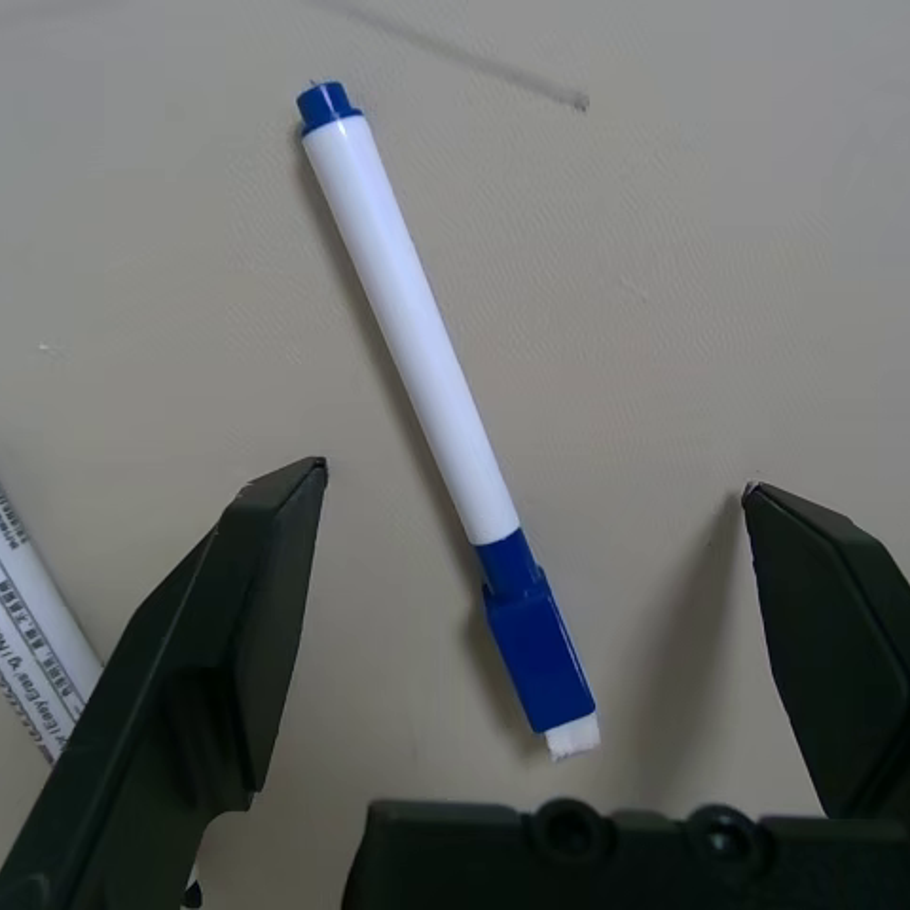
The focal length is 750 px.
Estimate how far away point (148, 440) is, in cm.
14.2
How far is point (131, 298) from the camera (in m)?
0.134
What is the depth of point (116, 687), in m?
0.076
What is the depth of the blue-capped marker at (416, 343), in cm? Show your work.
Actual span ≈ 13.3 cm
Opposite edges: (315, 84), (576, 751)
Span in the image = √((576 - 315)² + (751 - 84)²) = 716 px
Depth = focal length · actual span / span in the image = 750 · 13.3 / 716 = 13.9 cm
